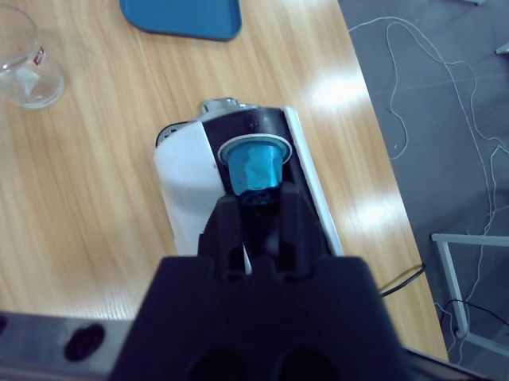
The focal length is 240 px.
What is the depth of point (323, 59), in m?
0.437
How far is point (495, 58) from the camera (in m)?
2.251
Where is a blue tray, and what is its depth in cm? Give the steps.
Location: (216, 20)
Edges: (128, 20), (241, 20)
Apparent size = 241 − 128 = 113 px
Actual size ≈ 16.3 cm
Distance from the camera = focal length × actual size ÷ apparent size = 240 × 16.3 ÷ 113 = 34.6 cm
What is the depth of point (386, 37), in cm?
164.8
